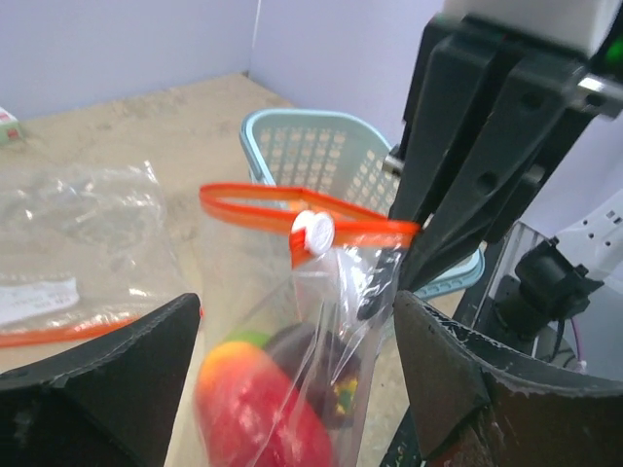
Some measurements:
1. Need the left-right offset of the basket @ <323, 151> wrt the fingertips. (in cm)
right by 2.1 centimetres
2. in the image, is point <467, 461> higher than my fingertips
no
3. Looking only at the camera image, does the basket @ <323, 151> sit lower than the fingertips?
no
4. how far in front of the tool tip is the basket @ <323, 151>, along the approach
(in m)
0.366 metres
